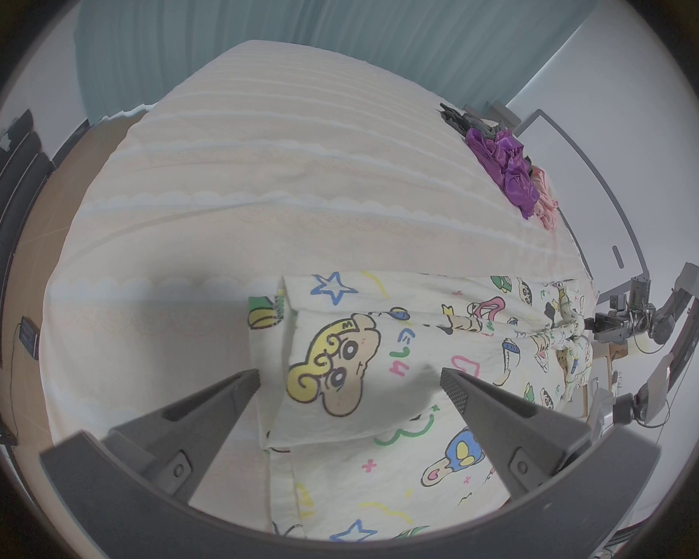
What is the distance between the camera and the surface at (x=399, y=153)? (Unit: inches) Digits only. 9.3
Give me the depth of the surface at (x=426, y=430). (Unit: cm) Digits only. 8.6
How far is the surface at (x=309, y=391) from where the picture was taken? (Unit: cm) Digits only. 7.2
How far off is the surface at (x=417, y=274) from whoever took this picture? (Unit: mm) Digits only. 137
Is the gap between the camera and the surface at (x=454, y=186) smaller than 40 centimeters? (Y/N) Y
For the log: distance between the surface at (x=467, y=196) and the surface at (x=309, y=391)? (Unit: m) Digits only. 0.329
